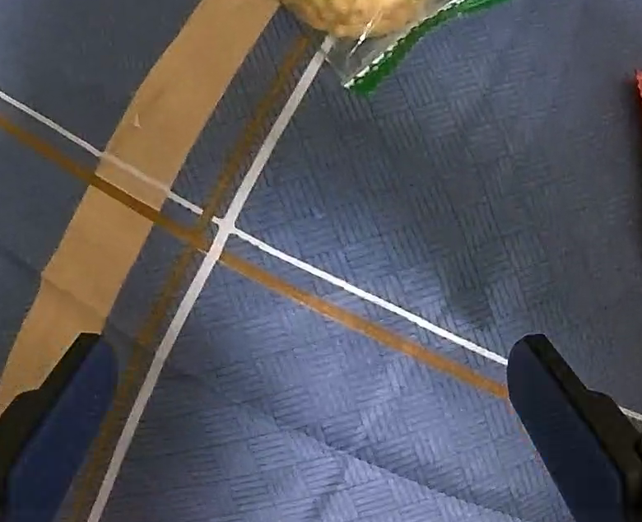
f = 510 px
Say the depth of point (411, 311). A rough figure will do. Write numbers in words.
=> one hundred thirty-six millimetres
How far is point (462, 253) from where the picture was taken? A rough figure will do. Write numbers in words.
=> one hundred thirty-seven millimetres
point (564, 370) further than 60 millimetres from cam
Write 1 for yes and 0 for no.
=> 1
